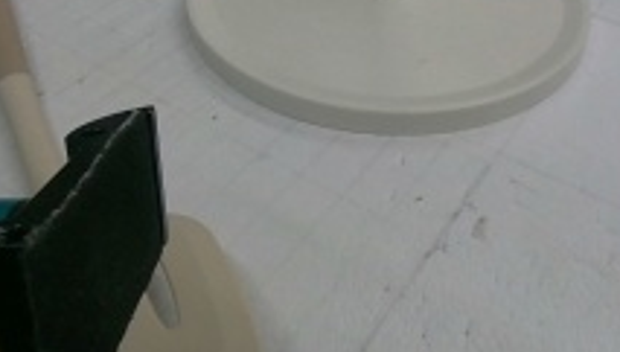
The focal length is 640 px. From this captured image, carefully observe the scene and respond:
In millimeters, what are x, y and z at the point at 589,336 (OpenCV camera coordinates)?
(89, 50, 202)

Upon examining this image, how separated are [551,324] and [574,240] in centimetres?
3.7

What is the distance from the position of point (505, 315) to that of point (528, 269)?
0.069 feet

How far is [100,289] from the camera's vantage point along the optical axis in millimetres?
81

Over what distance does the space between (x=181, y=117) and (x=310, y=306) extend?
107mm

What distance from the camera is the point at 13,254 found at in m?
0.065

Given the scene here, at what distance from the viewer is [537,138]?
26.2 centimetres

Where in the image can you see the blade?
[181, 350]

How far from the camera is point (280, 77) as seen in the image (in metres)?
0.273

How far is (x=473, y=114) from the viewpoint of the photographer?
0.262 m

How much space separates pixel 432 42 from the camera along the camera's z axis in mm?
289

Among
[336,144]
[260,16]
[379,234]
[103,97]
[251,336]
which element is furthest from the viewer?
[260,16]

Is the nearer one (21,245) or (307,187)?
(21,245)

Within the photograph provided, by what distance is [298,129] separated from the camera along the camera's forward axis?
0.266 metres

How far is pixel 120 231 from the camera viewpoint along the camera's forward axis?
8.7cm

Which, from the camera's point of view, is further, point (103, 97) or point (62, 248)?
point (103, 97)

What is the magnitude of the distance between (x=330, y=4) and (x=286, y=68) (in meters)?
0.056

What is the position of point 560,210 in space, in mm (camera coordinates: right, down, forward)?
(94, 13, 236)
